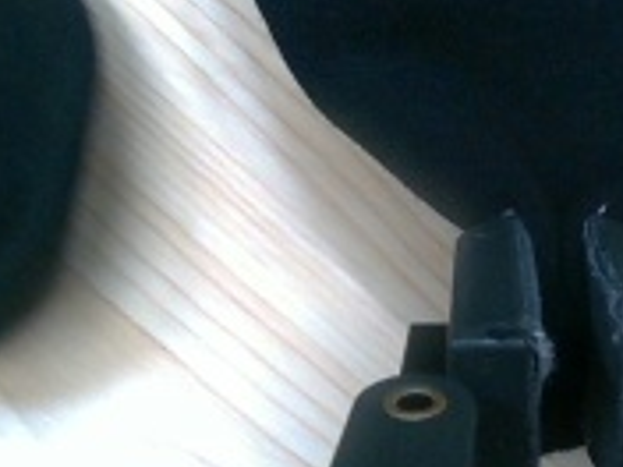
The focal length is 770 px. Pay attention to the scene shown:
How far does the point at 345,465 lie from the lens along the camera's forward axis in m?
0.063

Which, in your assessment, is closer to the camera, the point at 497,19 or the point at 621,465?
the point at 621,465

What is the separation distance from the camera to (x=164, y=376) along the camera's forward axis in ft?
0.429

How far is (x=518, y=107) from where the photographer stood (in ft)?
0.345

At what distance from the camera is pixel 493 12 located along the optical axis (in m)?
0.111

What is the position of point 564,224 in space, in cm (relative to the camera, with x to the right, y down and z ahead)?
(3.3, -0.1, 9.6)

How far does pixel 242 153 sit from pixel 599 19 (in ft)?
0.220

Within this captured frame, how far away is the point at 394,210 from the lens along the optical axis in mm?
134

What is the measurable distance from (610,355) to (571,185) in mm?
30

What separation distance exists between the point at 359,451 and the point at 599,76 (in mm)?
68

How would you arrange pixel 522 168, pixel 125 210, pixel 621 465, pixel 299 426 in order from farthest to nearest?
pixel 125 210
pixel 299 426
pixel 522 168
pixel 621 465

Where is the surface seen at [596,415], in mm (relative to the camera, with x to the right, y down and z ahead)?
(32, 20, 81)

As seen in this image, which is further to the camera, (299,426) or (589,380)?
(299,426)

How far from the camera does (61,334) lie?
13.7cm

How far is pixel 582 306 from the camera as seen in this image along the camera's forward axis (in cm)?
8.9

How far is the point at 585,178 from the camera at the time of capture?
99mm

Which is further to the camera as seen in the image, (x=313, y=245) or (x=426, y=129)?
(x=313, y=245)

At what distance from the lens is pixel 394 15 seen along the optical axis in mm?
118

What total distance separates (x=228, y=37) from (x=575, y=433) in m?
0.101

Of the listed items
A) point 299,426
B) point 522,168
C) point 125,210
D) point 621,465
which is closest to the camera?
point 621,465

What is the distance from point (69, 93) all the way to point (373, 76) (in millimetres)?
66

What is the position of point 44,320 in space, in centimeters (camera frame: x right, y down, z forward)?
(-4.3, 1.4, 13.8)

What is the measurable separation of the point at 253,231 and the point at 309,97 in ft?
0.087
